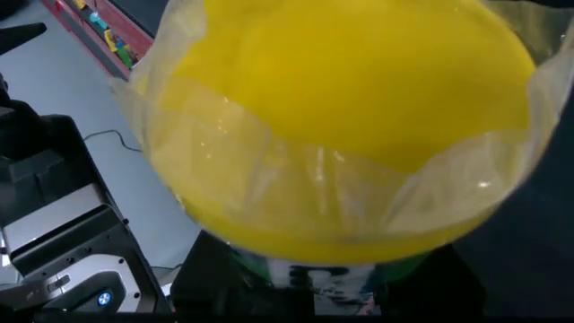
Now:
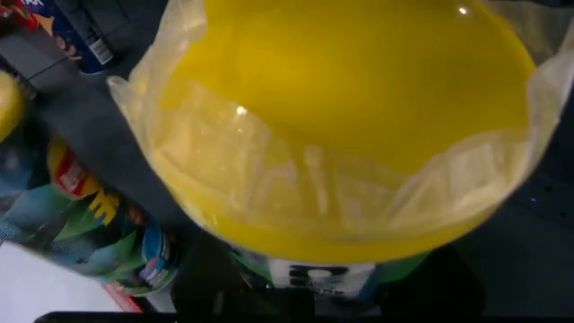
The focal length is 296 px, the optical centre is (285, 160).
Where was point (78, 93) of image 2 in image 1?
out of view
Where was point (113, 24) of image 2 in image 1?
out of view
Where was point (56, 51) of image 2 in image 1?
out of view
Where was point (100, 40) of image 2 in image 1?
out of view
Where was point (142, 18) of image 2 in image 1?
out of view
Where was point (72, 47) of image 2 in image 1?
out of view
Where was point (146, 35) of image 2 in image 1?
out of view
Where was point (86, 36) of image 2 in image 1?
out of view
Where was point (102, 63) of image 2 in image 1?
out of view
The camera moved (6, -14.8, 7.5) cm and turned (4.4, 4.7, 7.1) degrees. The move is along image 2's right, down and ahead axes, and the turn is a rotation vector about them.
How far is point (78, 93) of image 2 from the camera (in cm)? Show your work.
In image 1: out of view, so can't triangulate
Depth ~ 45.5 cm
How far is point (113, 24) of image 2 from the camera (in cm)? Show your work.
In image 1: out of view, so can't triangulate
Depth ~ 55.7 cm
